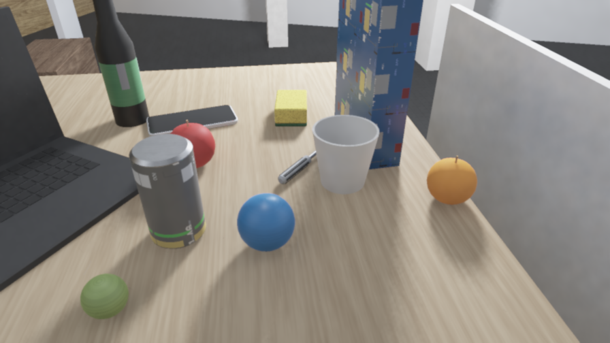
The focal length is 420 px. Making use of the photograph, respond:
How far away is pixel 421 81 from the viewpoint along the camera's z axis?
2710mm

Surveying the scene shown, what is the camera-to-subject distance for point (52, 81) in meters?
0.94

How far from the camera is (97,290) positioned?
0.40 meters

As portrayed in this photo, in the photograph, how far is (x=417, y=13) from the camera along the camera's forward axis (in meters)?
0.52

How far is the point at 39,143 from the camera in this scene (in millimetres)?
672

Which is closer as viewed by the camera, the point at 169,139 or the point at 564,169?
the point at 169,139

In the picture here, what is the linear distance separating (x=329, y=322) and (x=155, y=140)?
26.8cm

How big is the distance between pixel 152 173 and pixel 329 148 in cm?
21.8

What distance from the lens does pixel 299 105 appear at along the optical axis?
2.452ft

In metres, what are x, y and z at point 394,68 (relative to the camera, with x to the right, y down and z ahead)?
(0.118, -0.135, 0.555)

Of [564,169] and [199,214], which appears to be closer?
[199,214]

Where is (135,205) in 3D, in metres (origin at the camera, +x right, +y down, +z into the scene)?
(-0.228, 0.045, 0.568)

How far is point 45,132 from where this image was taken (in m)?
0.68

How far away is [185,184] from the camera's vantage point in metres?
0.46

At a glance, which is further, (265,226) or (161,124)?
(161,124)

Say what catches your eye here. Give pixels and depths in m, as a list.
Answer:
- ball [104,296]: 0.395 m
- can [169,190]: 0.449 m
- cup [344,160]: 0.545 m
- screwdriver [295,169]: 0.618 m

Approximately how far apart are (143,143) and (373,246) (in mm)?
286

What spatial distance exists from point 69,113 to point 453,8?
86.7 centimetres
